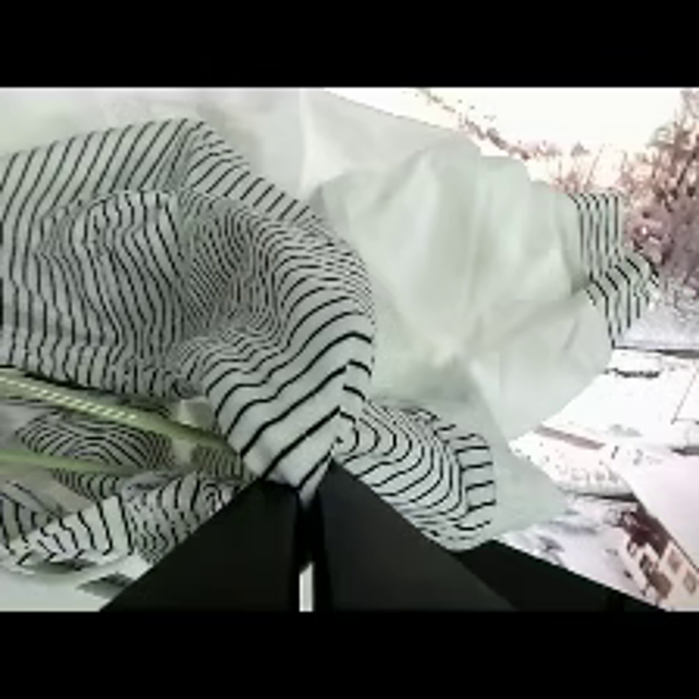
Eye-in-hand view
From the camera, how far is the surface at (x=694, y=257)? Its depth is about 362 mm.
how far away is the surface at (x=650, y=429) from the camera in this shot Approximately 379 mm.
I want to know how far the surface at (x=656, y=188) is from the camera. The surface at (x=656, y=188) sits about 358 mm away.
Tell me how far it is between the surface at (x=588, y=120) and the surface at (x=694, y=257). The distance is about 88 mm.
How far does the camera sit from the surface at (x=600, y=120)? It's about 350 mm away.
